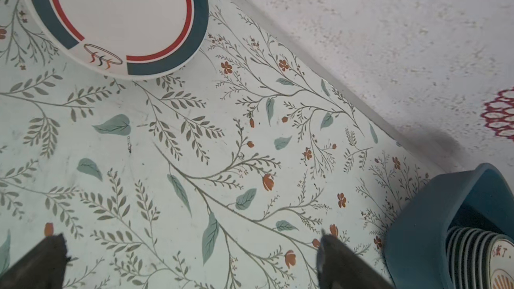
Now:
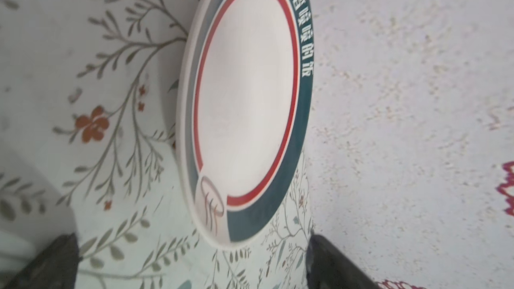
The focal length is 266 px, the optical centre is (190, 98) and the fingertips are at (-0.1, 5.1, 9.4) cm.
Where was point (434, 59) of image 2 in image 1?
out of view
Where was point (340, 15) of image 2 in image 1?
out of view
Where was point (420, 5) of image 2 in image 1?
out of view
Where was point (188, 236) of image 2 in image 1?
[106, 86]
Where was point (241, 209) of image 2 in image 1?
[153, 61]
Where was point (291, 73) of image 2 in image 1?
out of view
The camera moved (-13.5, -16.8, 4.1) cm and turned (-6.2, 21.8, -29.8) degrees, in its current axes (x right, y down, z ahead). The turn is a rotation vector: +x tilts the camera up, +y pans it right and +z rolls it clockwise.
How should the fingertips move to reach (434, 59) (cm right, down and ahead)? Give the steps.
In image 1: out of view, so can't triangulate
Estimated depth ≈ 23.3 cm
Right of the camera ≈ 21.6 cm
Down from the camera ≈ -3.2 cm
From the fingertips = (right, down, depth) − fingertips = (21.6, -3.2, 23.3) − (-0.1, 5.1, 9.4) = (21.7, -8.3, 13.9) cm
Is that point where the fingertips would close? no
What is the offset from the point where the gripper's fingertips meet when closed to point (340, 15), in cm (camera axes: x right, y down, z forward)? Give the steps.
In image 1: out of view, so can't triangulate
Estimated depth ≈ 25.5 cm
Right of the camera ≈ 14.5 cm
Down from the camera ≈ -7.4 cm
From the fingertips = (right, down, depth) − fingertips = (14.5, -7.4, 25.5) − (-0.1, 5.1, 9.4) = (14.6, -12.5, 16.1) cm
Is that point where the fingertips would close? no
